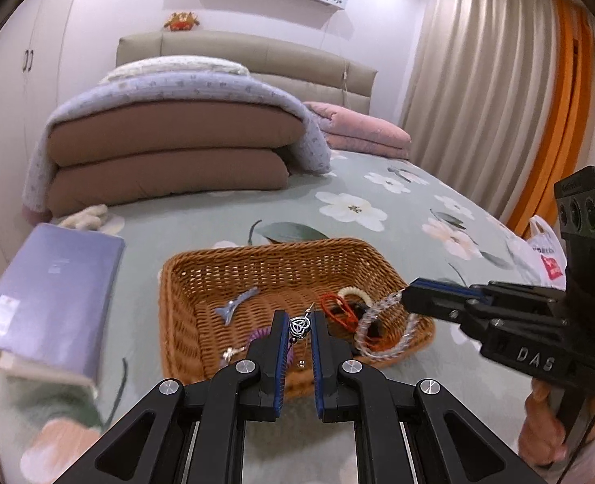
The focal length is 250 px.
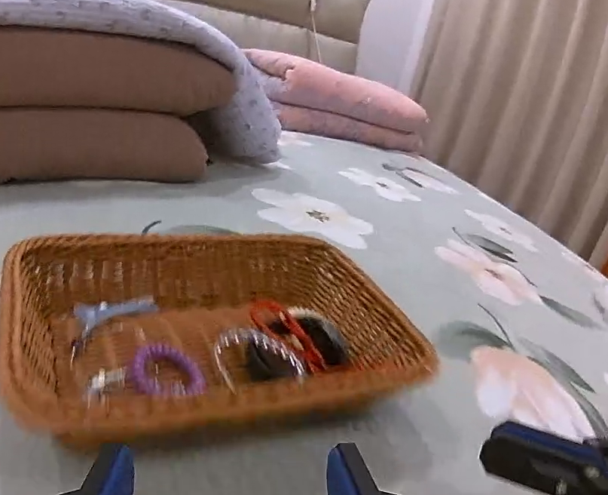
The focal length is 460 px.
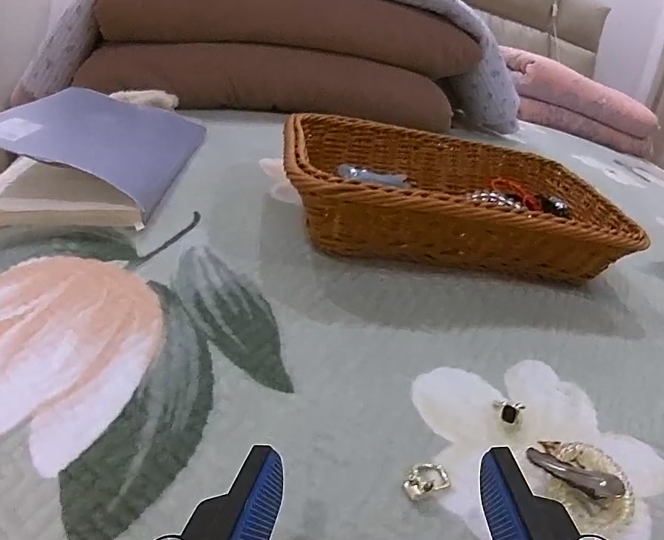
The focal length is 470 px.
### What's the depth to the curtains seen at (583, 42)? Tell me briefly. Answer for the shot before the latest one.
Maybe 161.0cm.

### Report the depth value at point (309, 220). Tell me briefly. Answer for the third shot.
Point (309, 220) sits about 32.2cm away.

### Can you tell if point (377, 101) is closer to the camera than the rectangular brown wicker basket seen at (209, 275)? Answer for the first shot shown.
no

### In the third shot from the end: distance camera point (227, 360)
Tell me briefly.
About 23.1cm.

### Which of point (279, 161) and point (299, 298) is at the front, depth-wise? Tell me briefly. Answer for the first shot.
That would be point (299, 298).

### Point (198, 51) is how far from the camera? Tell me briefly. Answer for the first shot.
112.6cm, roughly.

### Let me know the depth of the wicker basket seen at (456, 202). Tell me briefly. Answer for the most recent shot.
28.9cm, roughly.

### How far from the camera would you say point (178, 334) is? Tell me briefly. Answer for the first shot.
Depth: 20.6cm.

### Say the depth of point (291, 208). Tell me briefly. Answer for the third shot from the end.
Estimated at 58.1cm.

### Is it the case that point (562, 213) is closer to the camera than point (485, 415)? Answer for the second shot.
no

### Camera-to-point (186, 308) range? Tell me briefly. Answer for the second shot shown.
Looks like 38.5cm.

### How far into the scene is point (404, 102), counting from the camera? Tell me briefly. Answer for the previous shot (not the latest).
Point (404, 102) sits about 162.4cm away.

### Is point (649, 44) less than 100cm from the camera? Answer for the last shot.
no

